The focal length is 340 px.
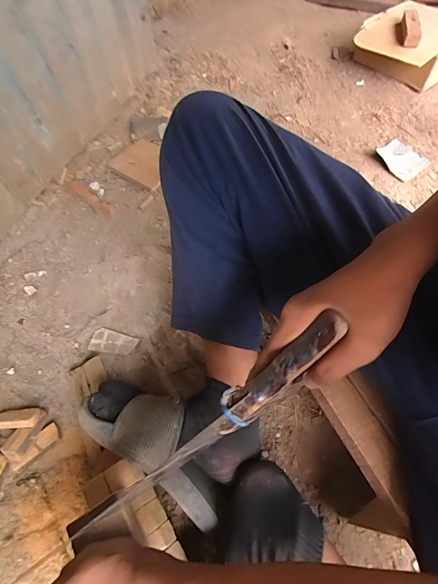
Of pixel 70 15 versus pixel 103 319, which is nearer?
pixel 103 319

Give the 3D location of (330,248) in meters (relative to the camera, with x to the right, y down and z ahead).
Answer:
(0.125, -0.049, 0.375)

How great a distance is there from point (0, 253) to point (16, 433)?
355mm

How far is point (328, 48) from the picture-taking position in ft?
3.815

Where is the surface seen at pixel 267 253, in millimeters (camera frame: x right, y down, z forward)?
(56, -44, 387)

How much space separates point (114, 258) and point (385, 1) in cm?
162.4

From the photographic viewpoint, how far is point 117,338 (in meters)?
0.572

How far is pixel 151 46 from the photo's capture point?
1015mm

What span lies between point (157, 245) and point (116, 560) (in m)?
0.514

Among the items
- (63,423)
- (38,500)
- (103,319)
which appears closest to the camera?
(38,500)

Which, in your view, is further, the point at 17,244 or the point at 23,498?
the point at 17,244

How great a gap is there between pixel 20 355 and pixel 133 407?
0.839ft

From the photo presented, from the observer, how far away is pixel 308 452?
0.481 m

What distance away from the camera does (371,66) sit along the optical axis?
1.003 meters

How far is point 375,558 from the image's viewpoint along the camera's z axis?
0.426 meters

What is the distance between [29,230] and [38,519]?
507mm

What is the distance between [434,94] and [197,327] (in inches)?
43.07

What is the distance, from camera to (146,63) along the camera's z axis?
1040 mm

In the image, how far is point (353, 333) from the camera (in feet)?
0.708

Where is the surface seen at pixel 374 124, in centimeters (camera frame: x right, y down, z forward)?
(42.4, -45.7, 91.6)

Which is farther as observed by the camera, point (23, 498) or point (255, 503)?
point (23, 498)

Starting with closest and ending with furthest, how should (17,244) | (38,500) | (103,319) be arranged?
1. (38,500)
2. (103,319)
3. (17,244)

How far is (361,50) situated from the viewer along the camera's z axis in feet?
3.332
